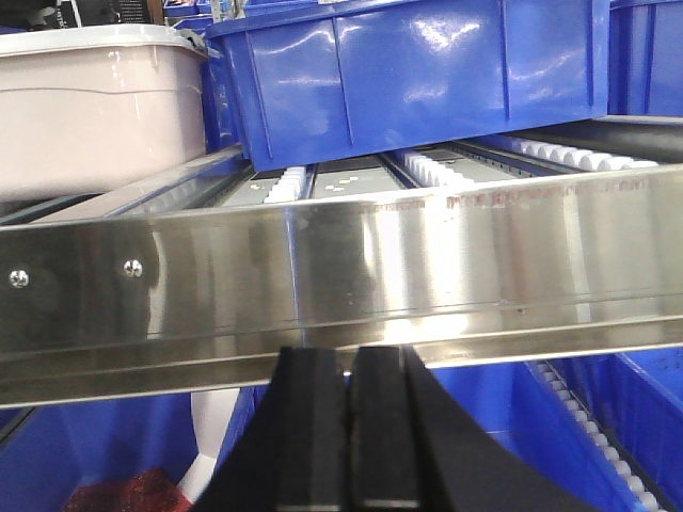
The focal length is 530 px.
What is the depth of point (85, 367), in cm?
28.1
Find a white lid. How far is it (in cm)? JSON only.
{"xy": [62, 40], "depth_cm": 48.0}
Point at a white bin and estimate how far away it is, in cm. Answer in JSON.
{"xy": [100, 101], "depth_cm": 51.3}
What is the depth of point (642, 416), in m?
0.754
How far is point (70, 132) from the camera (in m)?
0.523
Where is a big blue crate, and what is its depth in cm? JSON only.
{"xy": [347, 79], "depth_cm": 61.2}
